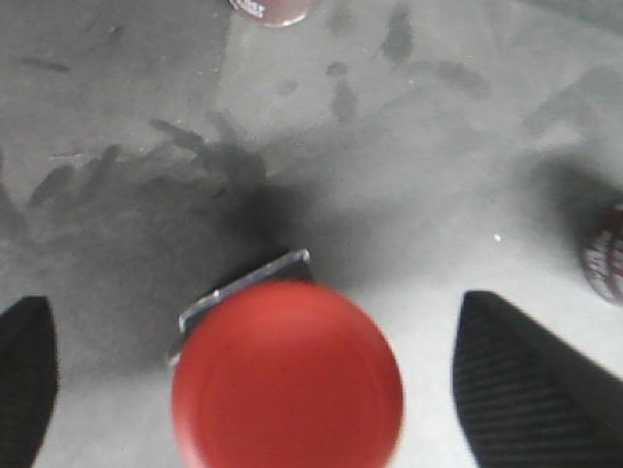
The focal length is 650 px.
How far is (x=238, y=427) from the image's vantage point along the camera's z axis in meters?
0.110

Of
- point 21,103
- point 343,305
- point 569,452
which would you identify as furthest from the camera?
point 21,103

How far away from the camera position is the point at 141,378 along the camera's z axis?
0.600 feet

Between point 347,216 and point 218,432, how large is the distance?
0.091 m

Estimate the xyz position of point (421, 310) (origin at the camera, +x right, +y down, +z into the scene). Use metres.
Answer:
(0.031, 0.021, 0.192)

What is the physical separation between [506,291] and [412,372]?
3.5cm

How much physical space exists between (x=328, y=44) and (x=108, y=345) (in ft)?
0.346

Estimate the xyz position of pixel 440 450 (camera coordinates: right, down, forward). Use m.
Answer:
(0.035, 0.059, 0.193)

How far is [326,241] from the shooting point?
188 millimetres

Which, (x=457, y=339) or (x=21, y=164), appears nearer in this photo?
(x=457, y=339)

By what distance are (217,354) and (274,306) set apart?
12 mm

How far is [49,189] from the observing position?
0.179m

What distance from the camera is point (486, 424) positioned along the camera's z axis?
4.50 inches

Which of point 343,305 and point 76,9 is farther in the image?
point 76,9

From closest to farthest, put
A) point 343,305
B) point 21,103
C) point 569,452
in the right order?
point 569,452 → point 343,305 → point 21,103

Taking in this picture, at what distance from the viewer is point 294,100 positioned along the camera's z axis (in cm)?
18.6

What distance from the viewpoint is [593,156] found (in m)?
0.196

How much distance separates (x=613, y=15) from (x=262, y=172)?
11.3 centimetres

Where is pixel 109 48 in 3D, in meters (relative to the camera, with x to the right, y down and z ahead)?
(-0.058, -0.053, 0.180)

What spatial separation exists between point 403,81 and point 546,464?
121 millimetres

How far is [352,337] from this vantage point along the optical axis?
11.2cm

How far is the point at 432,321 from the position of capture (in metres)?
0.192

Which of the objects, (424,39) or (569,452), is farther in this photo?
(424,39)
